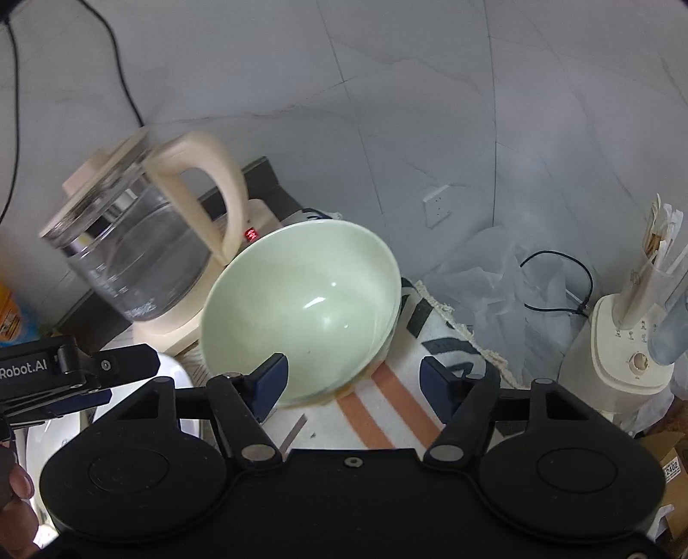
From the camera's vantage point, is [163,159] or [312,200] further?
[312,200]

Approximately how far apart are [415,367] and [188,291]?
21.9cm

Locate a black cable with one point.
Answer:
(591, 280)

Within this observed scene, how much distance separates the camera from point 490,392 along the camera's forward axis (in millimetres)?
80

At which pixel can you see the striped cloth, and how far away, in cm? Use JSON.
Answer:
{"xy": [387, 404], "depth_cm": 22.0}

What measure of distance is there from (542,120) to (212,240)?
693 millimetres

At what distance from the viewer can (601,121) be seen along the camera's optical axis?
418mm

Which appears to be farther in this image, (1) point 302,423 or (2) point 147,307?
(2) point 147,307

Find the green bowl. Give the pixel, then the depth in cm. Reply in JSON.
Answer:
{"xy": [301, 310], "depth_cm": 27.8}

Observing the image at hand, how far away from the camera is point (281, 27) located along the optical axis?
33.0 cm

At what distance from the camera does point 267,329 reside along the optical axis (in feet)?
0.861

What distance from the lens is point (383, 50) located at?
1.414ft

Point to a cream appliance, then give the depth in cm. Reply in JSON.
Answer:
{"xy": [619, 353], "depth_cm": 39.3}

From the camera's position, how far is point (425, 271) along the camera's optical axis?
862 millimetres

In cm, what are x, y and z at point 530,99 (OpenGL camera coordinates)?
(39.0, 40.3, -54.1)

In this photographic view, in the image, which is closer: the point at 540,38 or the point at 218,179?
the point at 218,179

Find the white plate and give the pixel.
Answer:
[172, 370]

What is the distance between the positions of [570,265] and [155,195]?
2.964 feet

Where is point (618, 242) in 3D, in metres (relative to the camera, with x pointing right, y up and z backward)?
(0.606, 0.090, -0.542)

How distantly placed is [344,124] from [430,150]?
0.228 metres

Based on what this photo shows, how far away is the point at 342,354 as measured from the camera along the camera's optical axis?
0.257m

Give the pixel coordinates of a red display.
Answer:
(250, 234)

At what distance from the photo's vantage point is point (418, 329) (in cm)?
24.8
